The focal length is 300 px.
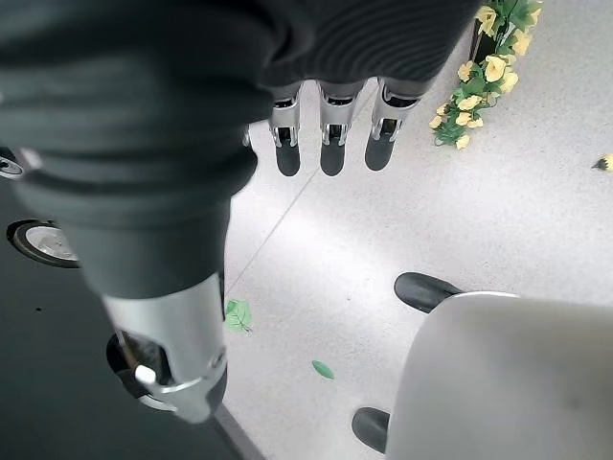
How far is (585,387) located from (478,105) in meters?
0.502

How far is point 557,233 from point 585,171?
11.6 centimetres

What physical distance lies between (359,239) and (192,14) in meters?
0.616

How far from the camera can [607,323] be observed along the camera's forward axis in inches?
7.01

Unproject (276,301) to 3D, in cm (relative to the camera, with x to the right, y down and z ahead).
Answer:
(-3.6, 13.2, 69.0)

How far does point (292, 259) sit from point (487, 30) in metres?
0.499

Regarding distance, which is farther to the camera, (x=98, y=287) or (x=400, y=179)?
(x=400, y=179)

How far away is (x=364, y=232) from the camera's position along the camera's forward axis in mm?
637

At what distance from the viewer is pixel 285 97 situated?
0.452 feet

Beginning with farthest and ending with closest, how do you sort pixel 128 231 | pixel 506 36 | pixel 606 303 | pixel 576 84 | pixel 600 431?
pixel 576 84 → pixel 606 303 → pixel 506 36 → pixel 600 431 → pixel 128 231

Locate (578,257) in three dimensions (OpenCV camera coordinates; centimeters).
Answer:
(47.4, 2.2, 49.7)

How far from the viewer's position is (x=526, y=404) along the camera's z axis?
168 millimetres

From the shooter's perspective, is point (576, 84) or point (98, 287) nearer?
point (98, 287)

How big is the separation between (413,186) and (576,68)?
1.108 ft

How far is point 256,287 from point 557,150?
641mm

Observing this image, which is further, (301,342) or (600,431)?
(301,342)

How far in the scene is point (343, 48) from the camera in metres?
0.076

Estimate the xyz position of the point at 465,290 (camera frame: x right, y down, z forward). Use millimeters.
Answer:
(318, 85, 552)

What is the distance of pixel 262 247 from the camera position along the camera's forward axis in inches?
28.60

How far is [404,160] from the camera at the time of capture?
0.628 meters

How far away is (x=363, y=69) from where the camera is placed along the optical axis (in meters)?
0.086

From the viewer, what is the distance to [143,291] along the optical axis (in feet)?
0.229

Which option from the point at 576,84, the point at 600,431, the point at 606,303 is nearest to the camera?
the point at 600,431
